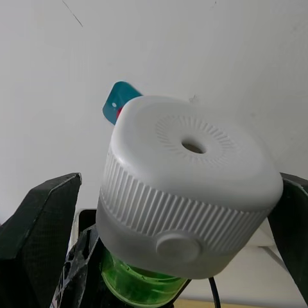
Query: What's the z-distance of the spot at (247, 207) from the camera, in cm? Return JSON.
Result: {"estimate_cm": 6.7}
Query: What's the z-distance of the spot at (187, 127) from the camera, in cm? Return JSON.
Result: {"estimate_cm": 8.7}
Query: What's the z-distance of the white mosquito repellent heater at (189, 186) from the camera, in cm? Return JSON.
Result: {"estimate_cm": 6.3}
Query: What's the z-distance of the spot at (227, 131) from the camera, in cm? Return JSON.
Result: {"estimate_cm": 9.1}
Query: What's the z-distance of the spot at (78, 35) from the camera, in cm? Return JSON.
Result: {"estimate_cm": 29.4}
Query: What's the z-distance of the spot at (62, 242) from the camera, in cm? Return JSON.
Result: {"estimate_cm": 7.7}
